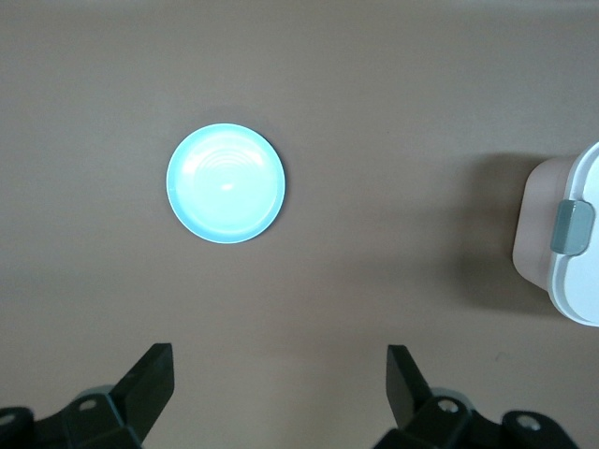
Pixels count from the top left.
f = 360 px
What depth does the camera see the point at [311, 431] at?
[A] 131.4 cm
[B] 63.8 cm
B
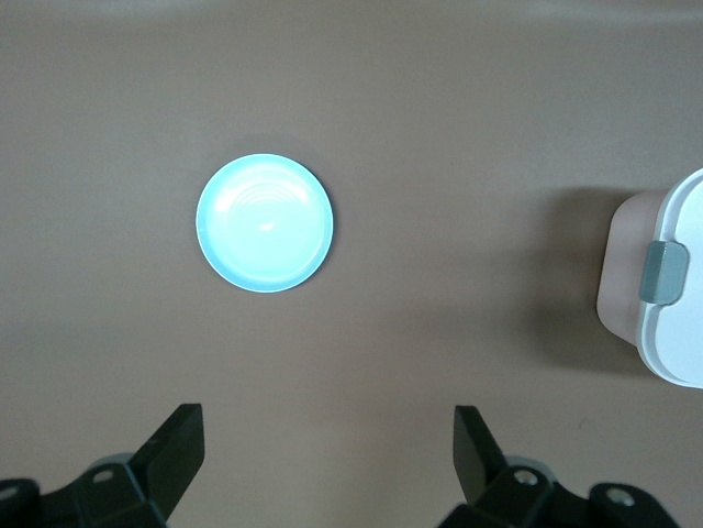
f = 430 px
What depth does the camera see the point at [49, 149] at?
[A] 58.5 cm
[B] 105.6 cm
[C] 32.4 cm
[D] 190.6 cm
A
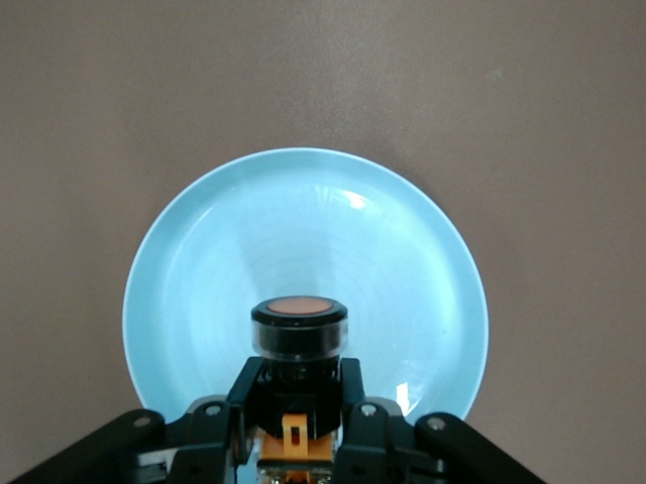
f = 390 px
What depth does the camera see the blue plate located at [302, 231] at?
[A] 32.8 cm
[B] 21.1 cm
B
